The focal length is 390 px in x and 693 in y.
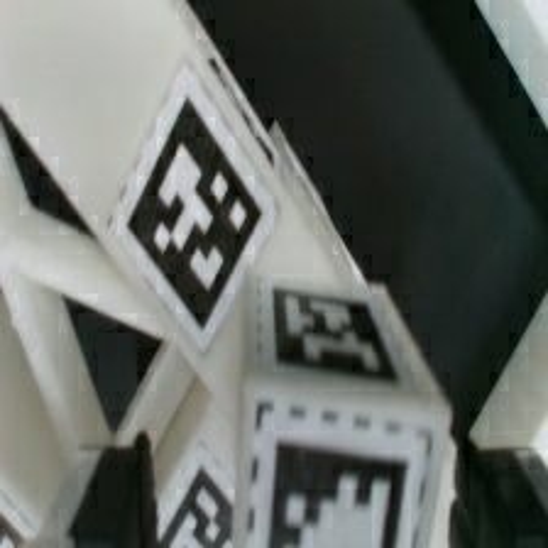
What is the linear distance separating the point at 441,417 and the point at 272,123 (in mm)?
127

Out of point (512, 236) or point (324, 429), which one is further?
point (512, 236)

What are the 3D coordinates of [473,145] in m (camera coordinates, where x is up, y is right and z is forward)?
(0.033, 0.093, 0.186)

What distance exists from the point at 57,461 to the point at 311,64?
5.37 inches

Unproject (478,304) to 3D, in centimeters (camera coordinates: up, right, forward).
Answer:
(-1.0, 10.4, 20.1)

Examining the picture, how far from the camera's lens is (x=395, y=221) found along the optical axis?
19.0cm

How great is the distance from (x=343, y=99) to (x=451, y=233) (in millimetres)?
67

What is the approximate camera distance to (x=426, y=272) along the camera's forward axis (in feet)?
0.642

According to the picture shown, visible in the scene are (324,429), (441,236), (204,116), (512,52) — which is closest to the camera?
(324,429)

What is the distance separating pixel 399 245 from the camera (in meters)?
0.192

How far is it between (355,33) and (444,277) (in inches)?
3.26

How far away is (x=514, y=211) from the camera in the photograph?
0.193 meters

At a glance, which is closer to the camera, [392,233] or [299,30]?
[299,30]

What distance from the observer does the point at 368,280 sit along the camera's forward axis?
195 mm

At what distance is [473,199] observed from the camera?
19.1 centimetres

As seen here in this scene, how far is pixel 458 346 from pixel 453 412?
0.073 feet

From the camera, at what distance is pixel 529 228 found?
19.5 cm

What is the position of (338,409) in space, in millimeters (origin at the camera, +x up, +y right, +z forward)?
(-13, 10, 63)

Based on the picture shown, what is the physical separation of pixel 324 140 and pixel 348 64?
22mm

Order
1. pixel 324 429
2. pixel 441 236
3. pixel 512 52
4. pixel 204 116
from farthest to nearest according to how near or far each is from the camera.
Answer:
pixel 441 236
pixel 512 52
pixel 204 116
pixel 324 429

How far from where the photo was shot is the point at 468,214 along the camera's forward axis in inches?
7.55

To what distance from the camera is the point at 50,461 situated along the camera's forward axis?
14.3cm
